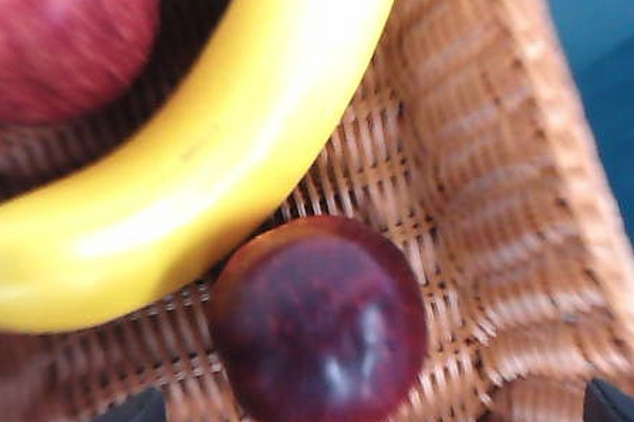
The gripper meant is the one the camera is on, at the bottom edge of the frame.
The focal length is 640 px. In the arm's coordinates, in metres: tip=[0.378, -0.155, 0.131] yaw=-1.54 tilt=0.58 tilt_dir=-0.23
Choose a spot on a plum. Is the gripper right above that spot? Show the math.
Plum: at (320, 326)
Spot straight below the gripper: (358, 397)
Error right in the image ≈ -0.010 m
Error up in the image ≈ 0.017 m
Image right, in the arm's axes = (cos(yaw), sin(yaw)) = (cos(-1.54), sin(-1.54)) = (0.031, -1.000)
Image up, in the arm's axes = (-sin(yaw), cos(yaw)) = (1.000, 0.031)
Move = error right × image right + error up × image up = -0.010 × (0.031, -1.000) + 0.017 × (1.000, 0.031) = (0.017, 0.011) m
New position = tip + move = (0.378, -0.155) + (0.017, 0.011) = (0.395, -0.144) m
Length of the move = √(0.017² + 0.011²) = 0.02025 m
Lined up (within 0.02 m)? 0.02025 ≥ 0.02, so no
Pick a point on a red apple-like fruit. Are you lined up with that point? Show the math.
Red apple-like fruit: at (33, 12)
Spot straight below the gripper: (358, 397)
Error right in the image ≈ -0.076 m
Error up in the image ≈ 0.088 m
Image right, in the arm's axes = (cos(yaw), sin(yaw)) = (cos(-1.54), sin(-1.54)) = (0.031, -1.000)
Image up, in the arm's axes = (-sin(yaw), cos(yaw)) = (1.000, 0.031)
Move = error right × image right + error up × image up = -0.076 × (0.031, -1.000) + 0.088 × (1.000, 0.031) = (0.086, 0.079) m
New position = tip + move = (0.378, -0.155) + (0.086, 0.079) = (0.464, -0.076) m
Length of the move = √(0.086² + 0.079²) = 0.117 m
Lined up (within 0.02 m)? 0.117 ≥ 0.02, so no
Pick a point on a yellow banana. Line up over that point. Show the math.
Yellow banana: at (184, 176)
Spot straight below the gripper: (358, 397)
Error right in the image ≈ -0.044 m
Error up in the image ≈ 0.056 m
Image right, in the arm's axes = (cos(yaw), sin(yaw)) = (cos(-1.54), sin(-1.54)) = (0.031, -1.000)
Image up, in the arm's axes = (-sin(yaw), cos(yaw)) = (1.000, 0.031)
Move = error right × image right + error up × image up = -0.044 × (0.031, -1.000) + 0.056 × (1.000, 0.031) = (0.055, 0.046) m
New position = tip + move = (0.378, -0.155) + (0.055, 0.046) = (0.433, -0.109) m
Length of the move = √(0.055² + 0.046²) = 0.072 m
Lined up to begin with (within 0.02 m)? 0.072 ≥ 0.02, so no
